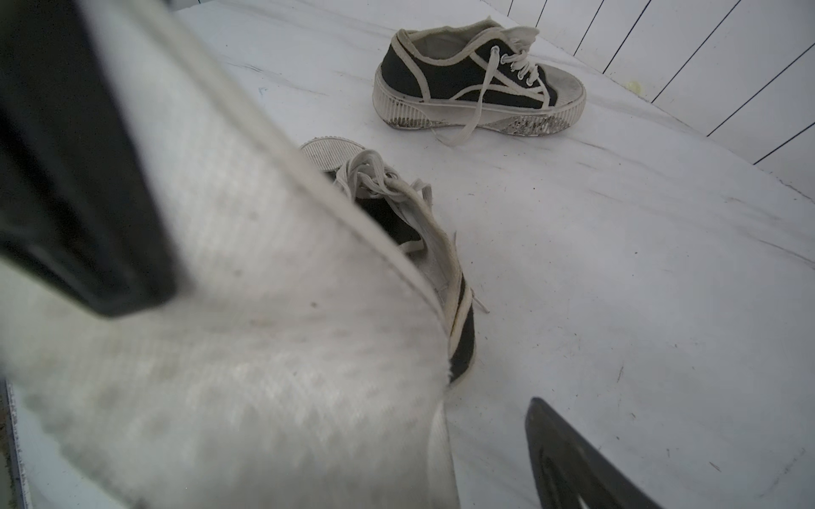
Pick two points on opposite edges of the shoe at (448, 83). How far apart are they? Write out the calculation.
True span ≈ 22.9 cm
Edge pixels: (373, 92), (562, 71)
Span in pixels = √((562 − 373)² + (92 − 71)²) = 190 px
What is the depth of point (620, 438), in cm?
20.9
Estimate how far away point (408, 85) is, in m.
0.294
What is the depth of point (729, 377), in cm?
23.3
